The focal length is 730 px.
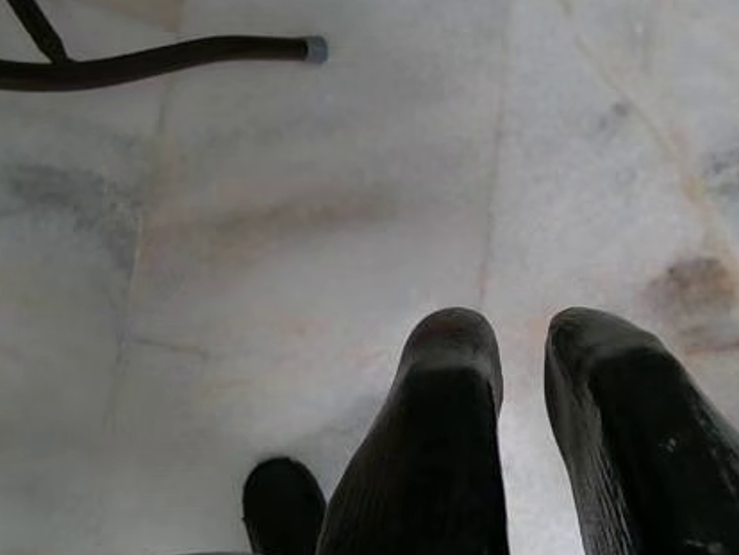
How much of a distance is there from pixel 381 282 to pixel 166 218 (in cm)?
20.0

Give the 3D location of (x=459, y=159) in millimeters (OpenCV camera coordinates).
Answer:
(85, -110, 675)

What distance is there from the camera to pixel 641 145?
675 mm

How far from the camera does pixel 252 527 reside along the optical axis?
0.606 metres

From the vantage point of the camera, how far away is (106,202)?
67.2 cm

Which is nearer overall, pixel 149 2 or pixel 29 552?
pixel 29 552

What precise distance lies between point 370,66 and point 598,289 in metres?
0.302

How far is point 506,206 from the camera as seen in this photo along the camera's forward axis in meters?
0.666

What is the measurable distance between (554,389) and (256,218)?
23.34 inches

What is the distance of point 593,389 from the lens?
7.1 cm

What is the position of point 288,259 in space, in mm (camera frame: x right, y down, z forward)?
(-71, -16, 659)

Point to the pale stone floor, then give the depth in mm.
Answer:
(677, 75), 689 mm

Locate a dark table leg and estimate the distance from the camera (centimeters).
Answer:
(88, 74), 57.2 centimeters

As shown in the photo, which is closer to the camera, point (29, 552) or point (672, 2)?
point (29, 552)

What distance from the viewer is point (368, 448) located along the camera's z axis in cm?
6.9

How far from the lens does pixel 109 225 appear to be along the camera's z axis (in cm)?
66.8

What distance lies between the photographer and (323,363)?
25.29 inches

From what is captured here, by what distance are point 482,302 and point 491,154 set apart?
0.466 ft
